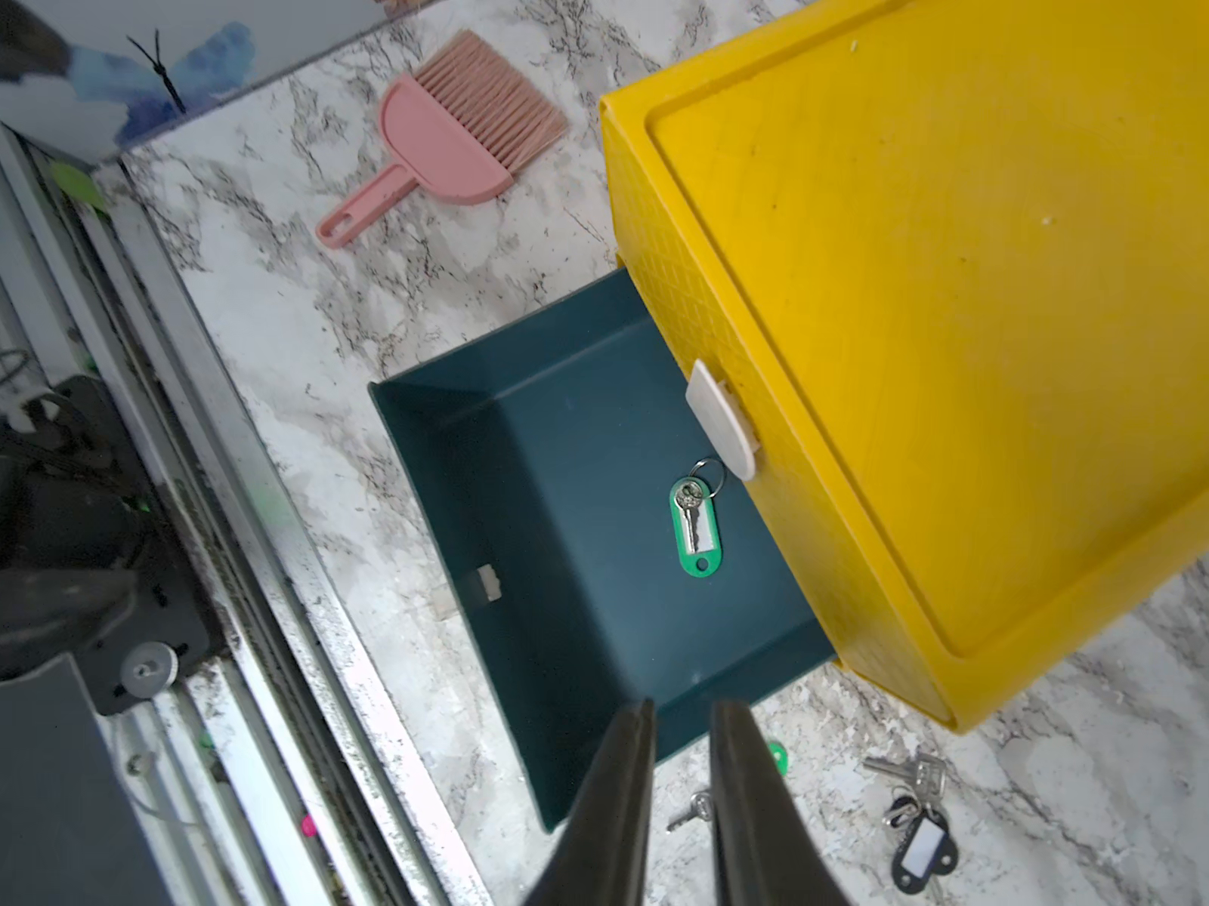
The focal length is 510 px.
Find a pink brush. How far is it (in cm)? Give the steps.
Position in the image: (465, 121)
Edge pixels: (333, 247), (516, 71)
Size in pixels = √((516 - 333)² + (247 - 71)²) = 254 px
Real size ≈ 19.1 cm
Depth = focal length × real size / size in pixels = 510 × 19.1 / 254 = 38.4 cm
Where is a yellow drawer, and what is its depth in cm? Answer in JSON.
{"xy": [1009, 237], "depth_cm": 14.8}
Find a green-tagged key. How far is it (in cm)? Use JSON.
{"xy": [692, 511], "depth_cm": 26.9}
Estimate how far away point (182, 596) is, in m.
0.309
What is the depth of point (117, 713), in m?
0.296
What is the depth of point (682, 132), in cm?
14.7
